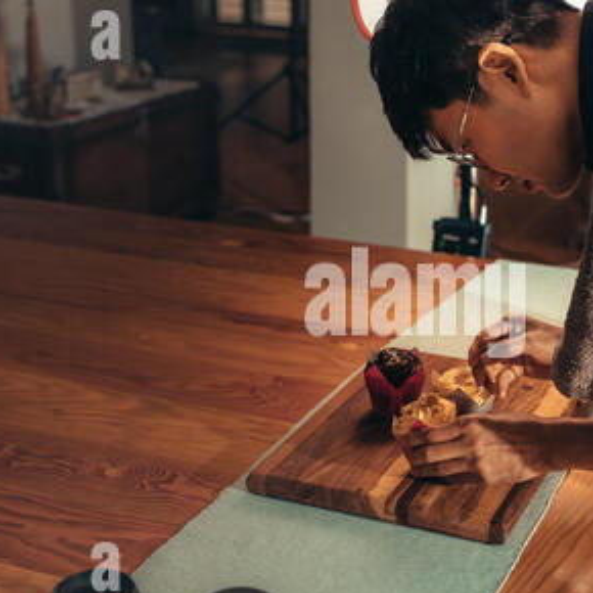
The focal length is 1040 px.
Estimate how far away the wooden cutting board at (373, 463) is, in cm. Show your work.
Edge pixels: (293, 428), (543, 481)
Actual size ~ 28.5 cm
Size in the image = sqrt((543 - 293)**2 + (481 - 428)**2) = 256 px
Depth = focal length * actual size / size in the image = 1040 * 28.5 / 256 = 115.8 cm
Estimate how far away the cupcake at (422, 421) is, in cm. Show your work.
Edge pixels: (395, 439), (450, 398)
Actual size ~ 8.1 cm
Size in the image = sqrt((450 - 395)**2 + (439 - 398)**2) = 69 px
Depth = focal length * actual size / size in the image = 1040 * 8.1 / 69 = 122.1 cm
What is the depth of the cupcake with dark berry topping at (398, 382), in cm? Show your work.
Edge pixels: (391, 347), (391, 418)
Actual size ~ 9.0 cm
Size in the image = 418 - 347 = 71 px
Depth = focal length * actual size / size in the image = 1040 * 9.0 / 71 = 131.8 cm
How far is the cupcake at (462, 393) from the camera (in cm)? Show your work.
Edge pixels: (445, 369), (478, 412)
Actual size ~ 6.7 cm
Size in the image = sqrt((478 - 445)**2 + (412 - 369)**2) = 54 px
Depth = focal length * actual size / size in the image = 1040 * 6.7 / 54 = 129.0 cm
